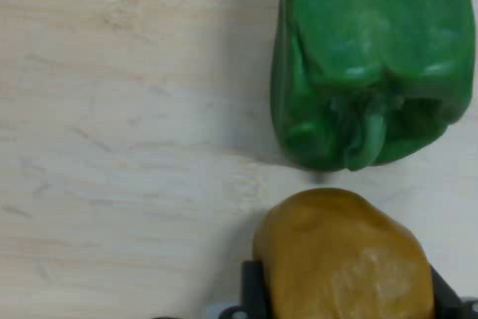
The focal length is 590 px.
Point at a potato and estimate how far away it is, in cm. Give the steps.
Pixel: (351, 281)
Edges: (269, 287), (431, 283)
Span in pixels = √((431 − 269)² + (287 − 283)²) = 162 px
Real span ≈ 4.3 cm
Depth = focal length × real span ÷ span in pixels = 590 × 4.3 ÷ 162 = 15.7 cm
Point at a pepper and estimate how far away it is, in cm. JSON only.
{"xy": [372, 70], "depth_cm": 15.3}
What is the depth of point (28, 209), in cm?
20.2
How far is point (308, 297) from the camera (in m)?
0.15
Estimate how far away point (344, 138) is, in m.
0.18
